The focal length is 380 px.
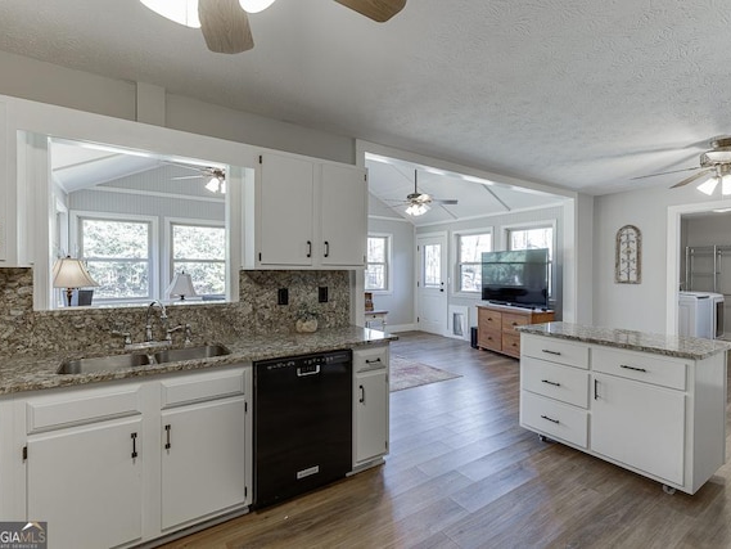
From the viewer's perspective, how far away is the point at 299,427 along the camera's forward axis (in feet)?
7.64

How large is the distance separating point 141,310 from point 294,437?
4.08ft

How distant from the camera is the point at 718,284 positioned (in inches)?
287

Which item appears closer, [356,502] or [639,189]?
[356,502]

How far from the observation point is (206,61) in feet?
7.07

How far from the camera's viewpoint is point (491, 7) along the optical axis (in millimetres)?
1655

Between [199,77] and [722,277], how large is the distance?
9.42m

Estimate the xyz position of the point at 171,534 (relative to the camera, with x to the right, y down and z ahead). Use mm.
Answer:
(-1002, 1344, 2016)

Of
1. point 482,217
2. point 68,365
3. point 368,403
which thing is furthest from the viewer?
point 482,217

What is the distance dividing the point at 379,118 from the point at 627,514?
9.87 ft

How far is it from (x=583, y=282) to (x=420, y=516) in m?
4.62

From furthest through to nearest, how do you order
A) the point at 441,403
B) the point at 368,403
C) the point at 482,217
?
the point at 482,217, the point at 441,403, the point at 368,403

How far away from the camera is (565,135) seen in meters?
3.24

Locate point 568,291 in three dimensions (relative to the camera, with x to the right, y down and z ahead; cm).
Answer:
(296, 24, 549)

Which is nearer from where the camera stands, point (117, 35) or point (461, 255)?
point (117, 35)

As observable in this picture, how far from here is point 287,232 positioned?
267 centimetres

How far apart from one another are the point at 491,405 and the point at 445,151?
2.59 m

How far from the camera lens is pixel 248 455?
2192 millimetres

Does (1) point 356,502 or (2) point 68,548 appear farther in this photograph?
(1) point 356,502

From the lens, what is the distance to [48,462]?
67.8 inches

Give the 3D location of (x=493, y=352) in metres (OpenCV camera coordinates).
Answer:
(2.10, 1.28, 6.18)

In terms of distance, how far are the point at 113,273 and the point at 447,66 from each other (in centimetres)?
605

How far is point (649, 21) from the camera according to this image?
5.66 ft
